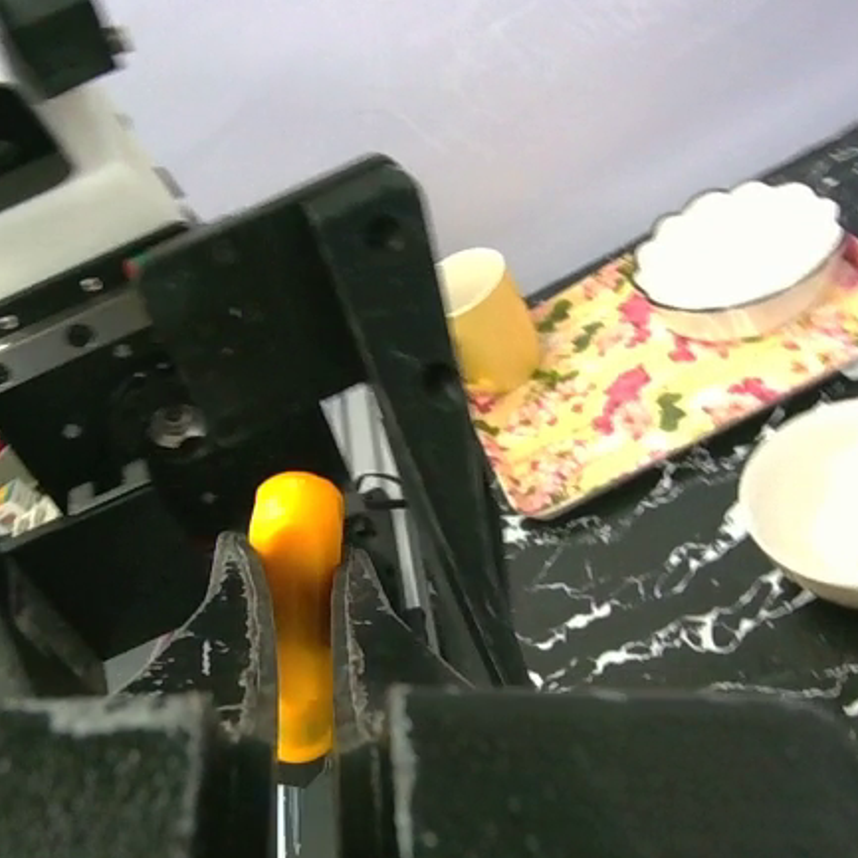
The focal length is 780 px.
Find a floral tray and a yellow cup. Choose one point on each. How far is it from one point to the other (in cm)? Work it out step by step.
Floral tray: at (623, 395), depth ≈ 58.4 cm
Yellow cup: at (490, 321), depth ≈ 59.9 cm
Difference in the image plane ≈ 11.3 cm
Depth difference = 59.9 - 58.4 = 1.5 cm
Distance = √(difference in the image plane² + depth difference²) = √(11.3² + 1.5²) = 11.4 cm
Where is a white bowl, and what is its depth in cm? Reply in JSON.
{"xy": [843, 490], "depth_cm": 42.3}
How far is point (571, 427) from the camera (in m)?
0.596
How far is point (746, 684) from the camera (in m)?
0.419
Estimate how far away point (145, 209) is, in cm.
16.4
